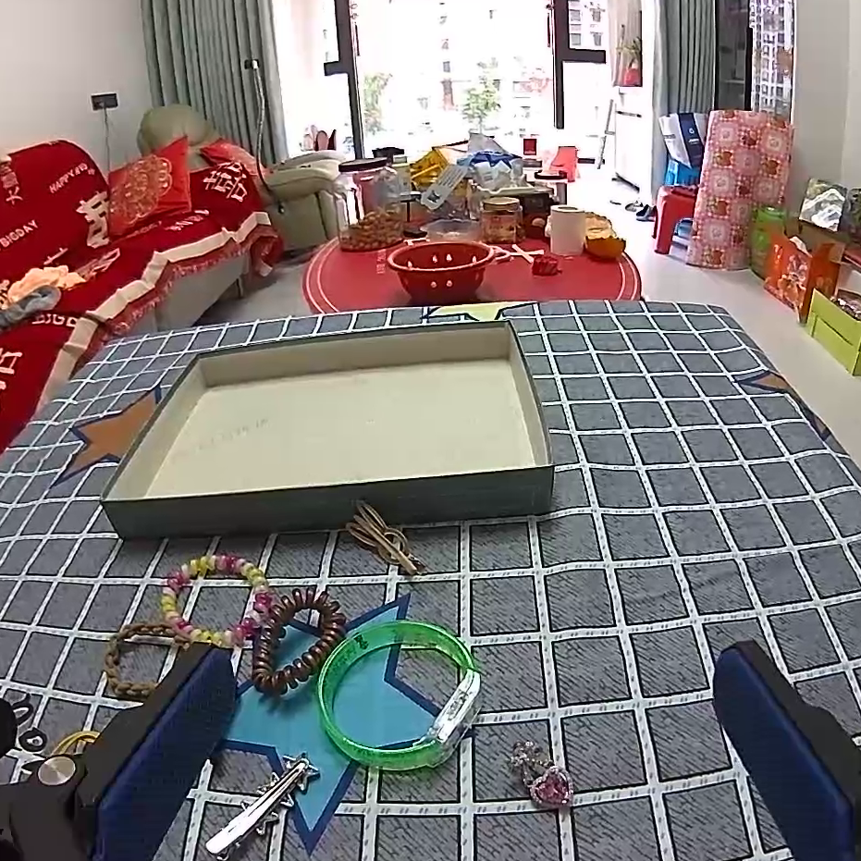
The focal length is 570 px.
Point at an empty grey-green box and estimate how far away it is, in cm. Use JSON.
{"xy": [339, 508], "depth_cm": 32.4}
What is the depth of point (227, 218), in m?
1.889
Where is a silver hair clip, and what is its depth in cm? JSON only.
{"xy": [261, 804], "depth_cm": 20.0}
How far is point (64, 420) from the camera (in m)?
0.473
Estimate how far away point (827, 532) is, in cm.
30.8
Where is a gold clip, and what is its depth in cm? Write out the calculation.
Location: (381, 537)
Opposite edges: (352, 517), (425, 570)
Span in the image = √((425 − 352)² + (570 − 517)²) = 90 px
Actual span ≈ 5.2 cm
Distance = focal length × actual span ÷ span in the image = 570 × 5.2 ÷ 90 = 32.9 cm
